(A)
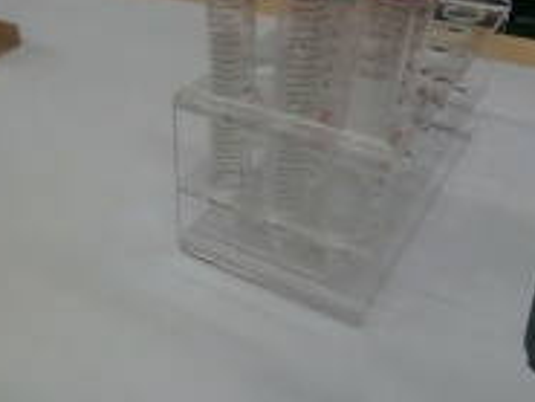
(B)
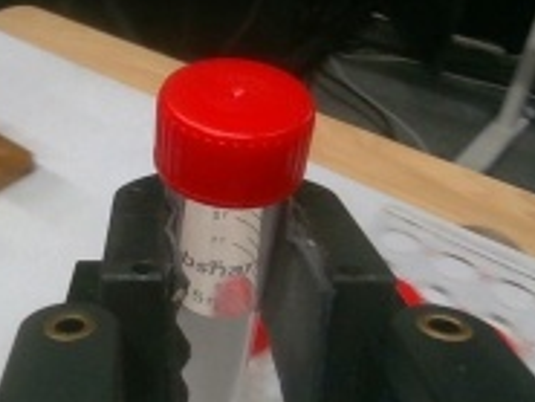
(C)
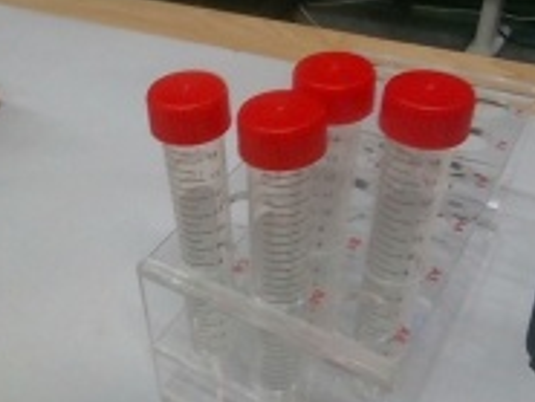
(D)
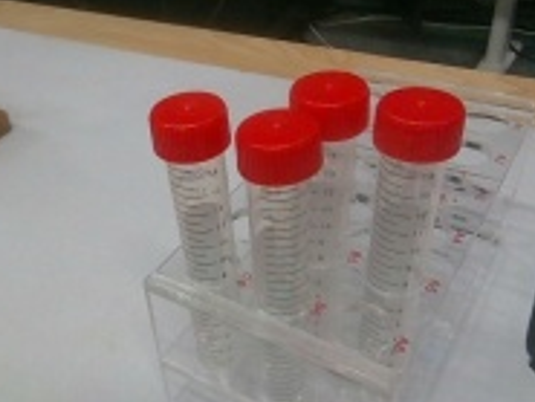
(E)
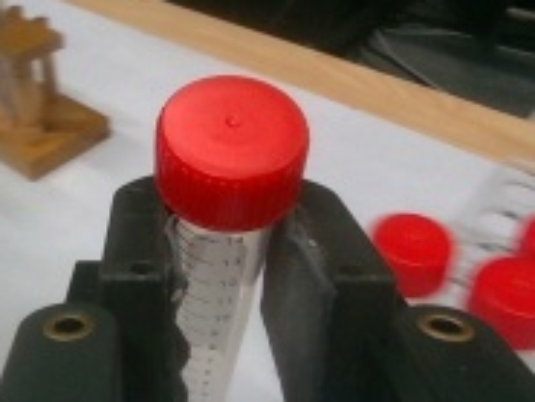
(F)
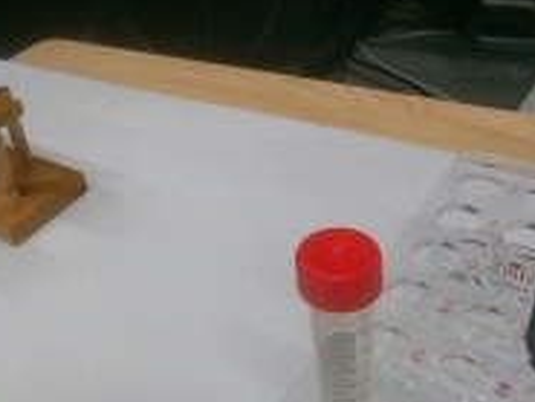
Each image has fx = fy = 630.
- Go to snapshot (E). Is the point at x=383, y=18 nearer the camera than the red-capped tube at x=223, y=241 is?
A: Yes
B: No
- B
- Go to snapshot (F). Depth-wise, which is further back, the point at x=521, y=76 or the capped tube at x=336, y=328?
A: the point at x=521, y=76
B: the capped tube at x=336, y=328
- A
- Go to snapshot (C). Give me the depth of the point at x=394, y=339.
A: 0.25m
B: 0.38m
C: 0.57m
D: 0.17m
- D
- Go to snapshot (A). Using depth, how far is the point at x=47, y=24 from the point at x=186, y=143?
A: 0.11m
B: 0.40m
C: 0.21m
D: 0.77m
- C
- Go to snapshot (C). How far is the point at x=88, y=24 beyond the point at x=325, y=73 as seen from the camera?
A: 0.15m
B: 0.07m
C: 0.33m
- C
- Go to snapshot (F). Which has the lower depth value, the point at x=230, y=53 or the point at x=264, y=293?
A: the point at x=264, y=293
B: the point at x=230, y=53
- A
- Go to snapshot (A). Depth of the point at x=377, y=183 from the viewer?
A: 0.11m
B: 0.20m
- B
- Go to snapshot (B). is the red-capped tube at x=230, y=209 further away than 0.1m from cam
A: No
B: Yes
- A
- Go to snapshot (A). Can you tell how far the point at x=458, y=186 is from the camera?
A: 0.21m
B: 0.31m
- B
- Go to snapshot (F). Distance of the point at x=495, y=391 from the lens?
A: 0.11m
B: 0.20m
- B
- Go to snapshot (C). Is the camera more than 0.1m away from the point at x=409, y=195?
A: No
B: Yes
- B
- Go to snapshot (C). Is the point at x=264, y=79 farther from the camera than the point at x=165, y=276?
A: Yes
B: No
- A
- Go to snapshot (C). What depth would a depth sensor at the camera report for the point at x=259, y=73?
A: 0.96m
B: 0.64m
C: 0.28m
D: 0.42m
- D
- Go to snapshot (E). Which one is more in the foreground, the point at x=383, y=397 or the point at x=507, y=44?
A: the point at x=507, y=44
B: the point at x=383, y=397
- B
